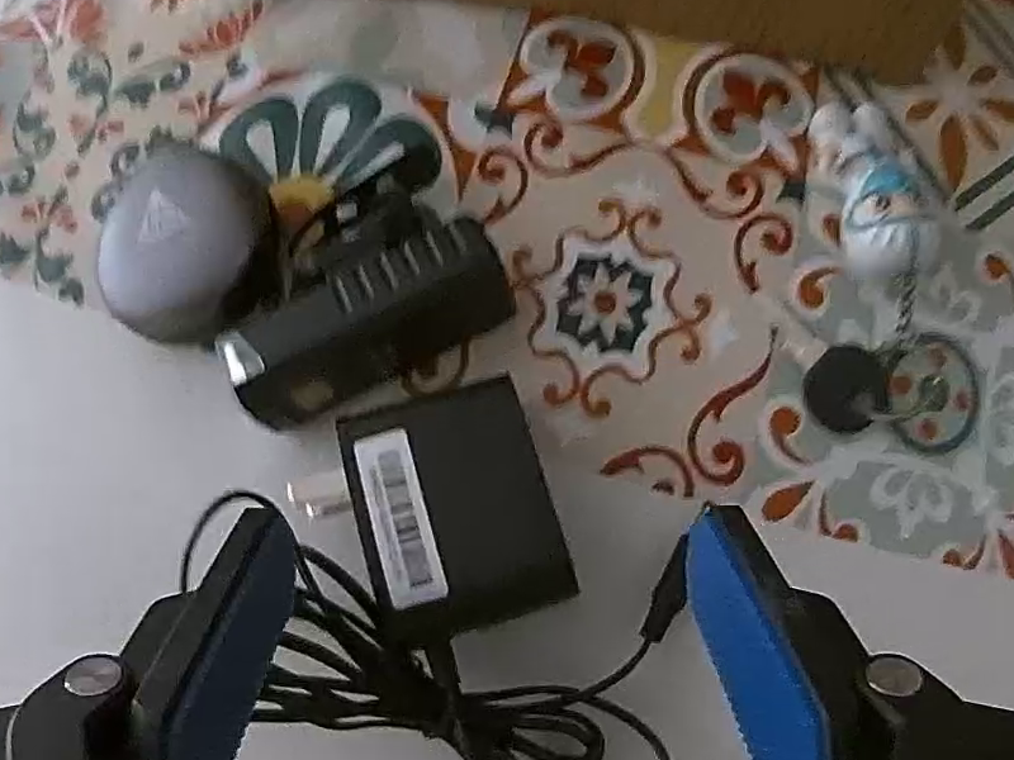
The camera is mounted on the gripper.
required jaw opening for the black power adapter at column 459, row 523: 4 cm
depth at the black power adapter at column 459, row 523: 16 cm
